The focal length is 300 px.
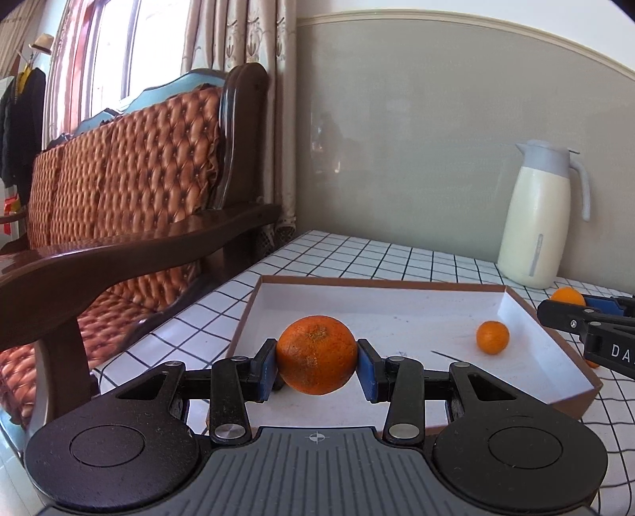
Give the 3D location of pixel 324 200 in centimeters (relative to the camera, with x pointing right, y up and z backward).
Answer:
(1.5, 18.4, -71.7)

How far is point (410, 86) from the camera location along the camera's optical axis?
540 millimetres

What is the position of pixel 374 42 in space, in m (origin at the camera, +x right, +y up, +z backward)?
(0.130, 0.538, -0.523)

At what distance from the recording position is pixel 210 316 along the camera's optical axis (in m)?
0.348

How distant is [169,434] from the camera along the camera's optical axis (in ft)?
0.180

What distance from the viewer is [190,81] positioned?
59.6 cm

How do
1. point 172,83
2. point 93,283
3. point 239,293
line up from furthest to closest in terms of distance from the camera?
point 172,83 > point 239,293 > point 93,283

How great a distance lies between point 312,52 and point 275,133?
9.35 inches

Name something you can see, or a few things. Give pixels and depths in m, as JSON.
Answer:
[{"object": "checked cloth", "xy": [357, 254], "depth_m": 0.574}, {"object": "shallow white tray", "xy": [556, 339], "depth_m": 0.245}, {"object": "large orange", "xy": [316, 348], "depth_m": 0.128}, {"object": "cream jug", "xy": [534, 222], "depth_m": 0.420}, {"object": "small smooth orange fruit", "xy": [568, 296], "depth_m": 0.156}]

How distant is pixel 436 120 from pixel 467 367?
624 millimetres

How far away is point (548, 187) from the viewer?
39.0cm

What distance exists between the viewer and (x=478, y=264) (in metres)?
0.555

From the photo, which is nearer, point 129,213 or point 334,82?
point 334,82

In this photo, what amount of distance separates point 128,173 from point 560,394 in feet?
3.187

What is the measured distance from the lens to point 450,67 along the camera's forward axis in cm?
48.7

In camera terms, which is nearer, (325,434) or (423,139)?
(325,434)

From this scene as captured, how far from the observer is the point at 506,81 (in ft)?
1.462

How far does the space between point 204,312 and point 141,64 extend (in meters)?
1.310
